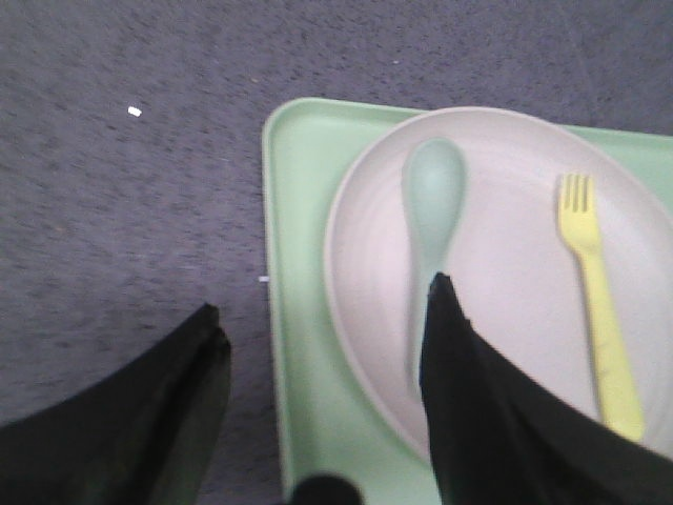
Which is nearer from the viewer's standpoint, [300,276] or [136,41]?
[300,276]

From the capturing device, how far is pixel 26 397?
0.713ft

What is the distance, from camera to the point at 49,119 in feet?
0.885

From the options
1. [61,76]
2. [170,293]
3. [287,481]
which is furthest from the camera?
[61,76]

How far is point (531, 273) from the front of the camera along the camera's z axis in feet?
1.010

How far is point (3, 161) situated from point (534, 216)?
0.298 meters

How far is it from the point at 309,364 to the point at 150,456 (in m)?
0.176

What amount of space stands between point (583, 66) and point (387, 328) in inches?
11.18

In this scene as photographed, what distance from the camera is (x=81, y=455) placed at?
0.210ft

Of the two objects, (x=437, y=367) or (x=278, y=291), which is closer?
(x=437, y=367)

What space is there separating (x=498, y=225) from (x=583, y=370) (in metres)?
0.093

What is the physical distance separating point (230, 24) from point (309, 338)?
0.680 feet

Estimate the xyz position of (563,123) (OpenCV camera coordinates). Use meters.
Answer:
(0.163, -0.076, 0.375)

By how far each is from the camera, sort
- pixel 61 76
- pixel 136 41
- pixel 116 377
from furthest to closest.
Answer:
pixel 136 41 > pixel 61 76 > pixel 116 377

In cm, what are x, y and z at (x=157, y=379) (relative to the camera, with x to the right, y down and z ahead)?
(-2.9, 2.4, 8.4)

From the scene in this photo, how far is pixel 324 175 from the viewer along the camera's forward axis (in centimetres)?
29.9

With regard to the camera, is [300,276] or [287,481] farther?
[300,276]

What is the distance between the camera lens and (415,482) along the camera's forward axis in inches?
9.47

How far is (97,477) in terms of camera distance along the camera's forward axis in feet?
0.205

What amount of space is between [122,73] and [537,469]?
0.295m

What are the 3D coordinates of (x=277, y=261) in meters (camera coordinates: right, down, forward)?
(-0.031, 0.016, 0.261)

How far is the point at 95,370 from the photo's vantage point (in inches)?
8.96

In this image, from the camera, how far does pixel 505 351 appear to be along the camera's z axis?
0.281m
